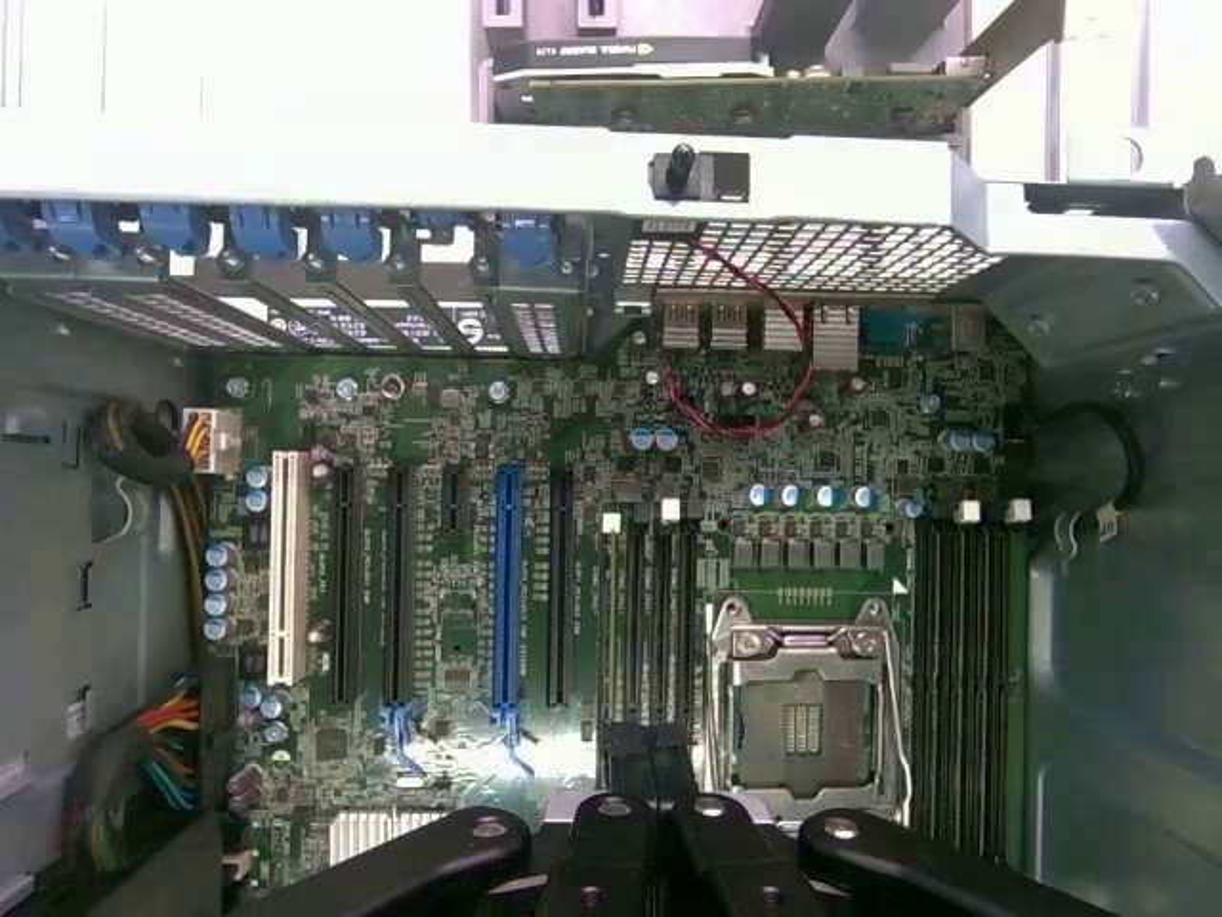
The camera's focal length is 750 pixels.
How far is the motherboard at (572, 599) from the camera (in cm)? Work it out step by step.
Real span ≈ 27.7 cm
Edges: (212, 625), (918, 575)
Span in pixels = sqrt((918 - 212)^2 + (625 - 575)^2) = 708 px
Distance = focal length * real span / span in pixels = 750 * 27.7 / 708 = 29.3 cm
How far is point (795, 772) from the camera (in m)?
0.30
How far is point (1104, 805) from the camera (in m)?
0.26
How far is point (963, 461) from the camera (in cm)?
30.5
